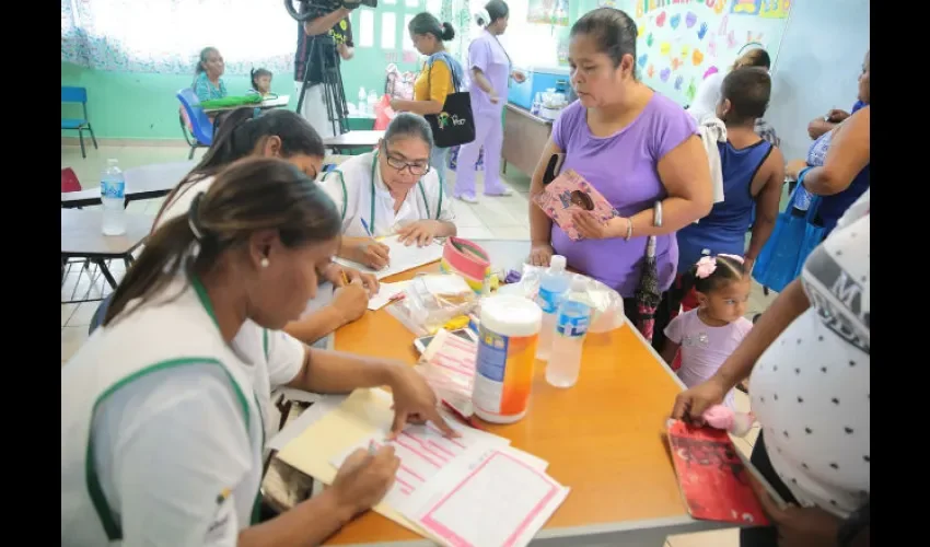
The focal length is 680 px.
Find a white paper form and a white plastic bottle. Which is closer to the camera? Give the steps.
White paper form: pixel (426, 457), depth ≈ 101.2 cm
White plastic bottle: pixel (550, 302), depth ≈ 123.7 cm
Depths: 101.2 < 123.7
Closer: white paper form
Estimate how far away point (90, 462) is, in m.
0.813
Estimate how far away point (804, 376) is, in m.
0.894
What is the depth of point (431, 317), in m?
1.319
